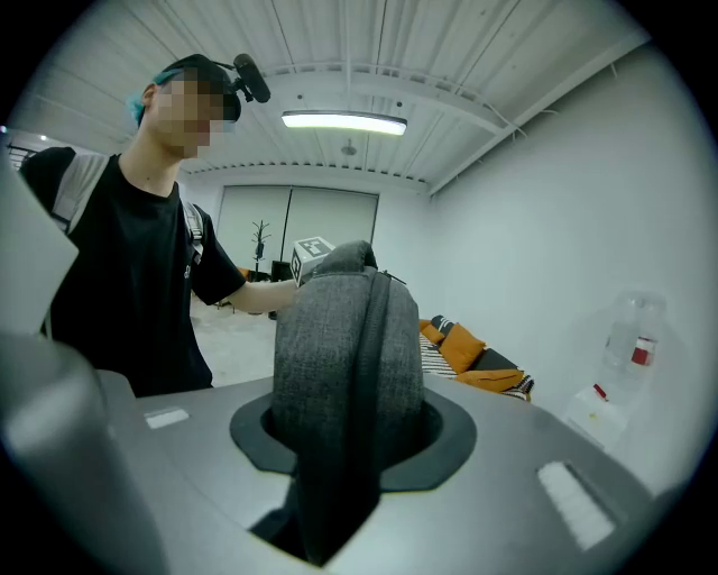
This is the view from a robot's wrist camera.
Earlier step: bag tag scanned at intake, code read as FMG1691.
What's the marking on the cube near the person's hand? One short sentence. It has black and white square marker patterns, like fiducial tags.
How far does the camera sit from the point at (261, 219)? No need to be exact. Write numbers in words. ten feet
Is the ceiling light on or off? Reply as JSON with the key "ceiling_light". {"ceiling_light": "on"}
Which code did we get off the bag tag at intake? FMG1691
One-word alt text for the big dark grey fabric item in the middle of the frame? Backpack
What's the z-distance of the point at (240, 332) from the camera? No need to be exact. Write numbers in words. seven feet
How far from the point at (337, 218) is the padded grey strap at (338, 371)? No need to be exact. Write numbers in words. eleven feet
